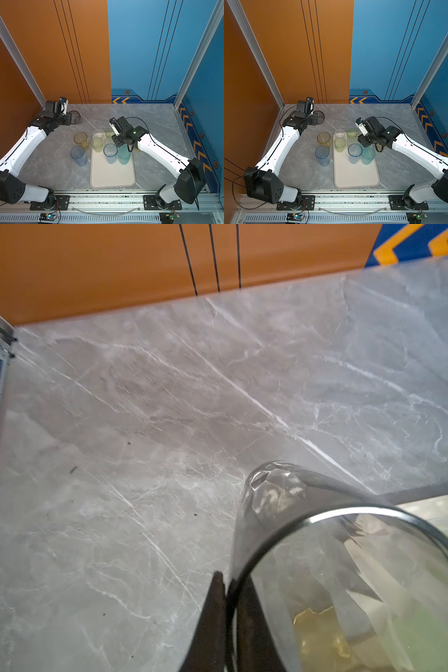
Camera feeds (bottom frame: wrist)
Which one is deeper in the image, point (209,496) or point (64,278)?
Point (64,278).

Estimate depth: point (202,438). Use centimetres.
32.9cm.

Please determine how far apart point (241,385) and point (202,438) are. Use centimetres.
8.7cm.

What is the depth value of point (192,328)? Use centimetres.
37.6cm.

